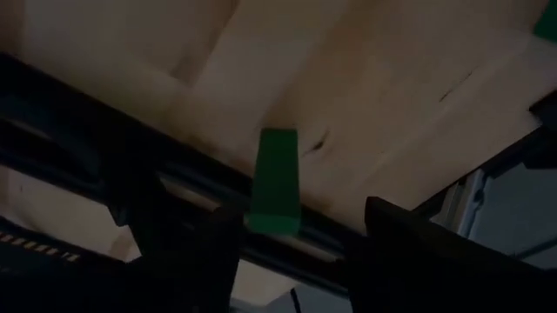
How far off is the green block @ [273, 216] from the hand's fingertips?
1.0 in

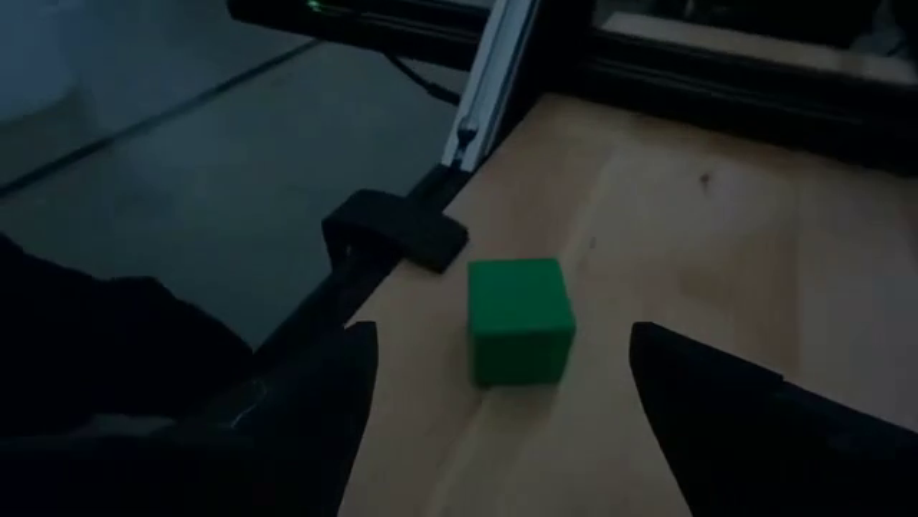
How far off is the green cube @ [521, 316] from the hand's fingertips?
1.2 in

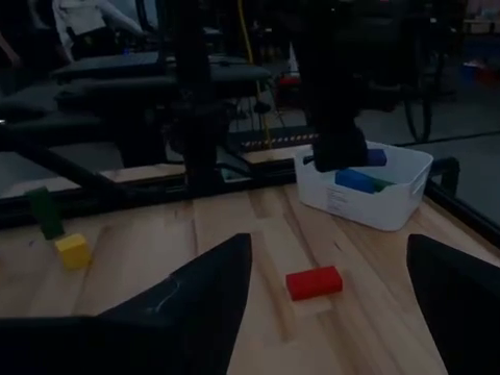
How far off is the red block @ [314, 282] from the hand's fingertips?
11.3 in

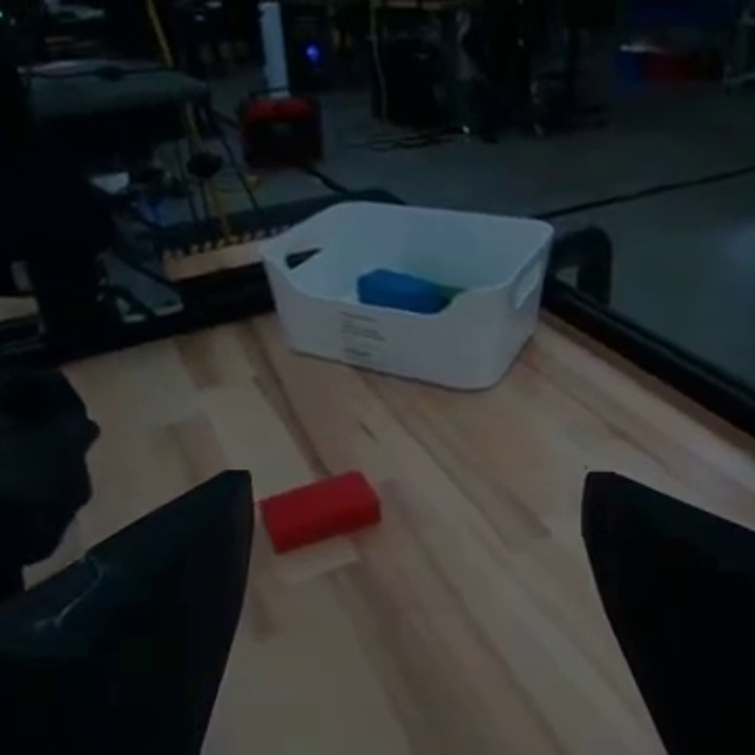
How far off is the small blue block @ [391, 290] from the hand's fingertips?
17.6 in

